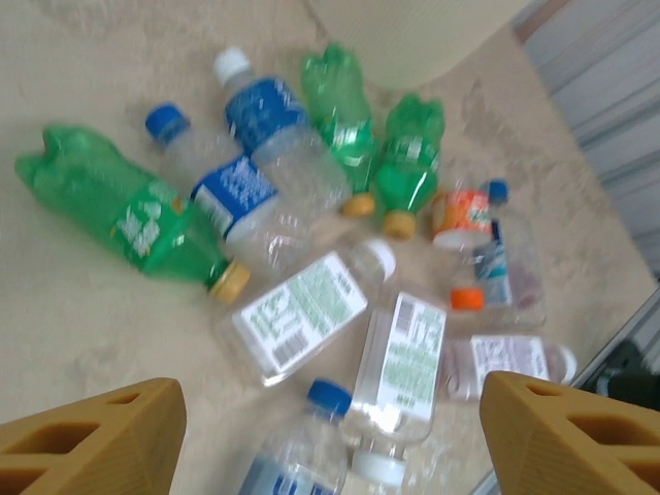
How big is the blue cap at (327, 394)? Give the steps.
True size ≈ 3.1 cm
Edge pixels: (312, 386), (349, 406)
Size in pixels = √((349 − 312)² + (406 − 386)²) = 42 px
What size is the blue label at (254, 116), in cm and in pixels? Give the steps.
True size ≈ 6.1 cm
Edge pixels: (230, 130), (294, 95)
Size in pixels = √((294 − 230)² + (130 − 95)²) = 73 px
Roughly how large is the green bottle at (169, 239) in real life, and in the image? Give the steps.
True size ≈ 15.2 cm
Edge pixels: (45, 150), (240, 289)
Size in pixels = √((240 − 45)² + (289 − 150)²) = 239 px
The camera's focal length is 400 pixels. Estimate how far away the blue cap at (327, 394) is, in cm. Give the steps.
Distance from the camera = focal length × true size ÷ size in pixels = 400 × 3.1 ÷ 42 = 29.5 cm
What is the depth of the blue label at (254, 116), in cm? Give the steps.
Distance from the camera = focal length × true size ÷ size in pixels = 400 × 6.1 ÷ 73 = 33.4 cm
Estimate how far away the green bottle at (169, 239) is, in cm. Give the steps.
Distance from the camera = focal length × true size ÷ size in pixels = 400 × 15.2 ÷ 239 = 25.4 cm
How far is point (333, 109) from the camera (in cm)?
36.5
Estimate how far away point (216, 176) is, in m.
0.290
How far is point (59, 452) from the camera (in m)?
0.072
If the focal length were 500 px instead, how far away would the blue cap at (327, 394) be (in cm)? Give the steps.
Distance from the camera = focal length × true size ÷ size in pixels = 500 × 3.1 ÷ 42 = 36.9 cm
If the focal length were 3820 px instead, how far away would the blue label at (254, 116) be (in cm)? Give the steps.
Distance from the camera = focal length × true size ÷ size in pixels = 3820 × 6.1 ÷ 73 = 319.2 cm
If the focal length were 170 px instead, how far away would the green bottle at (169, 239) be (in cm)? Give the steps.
Distance from the camera = focal length × true size ÷ size in pixels = 170 × 15.2 ÷ 239 = 10.8 cm
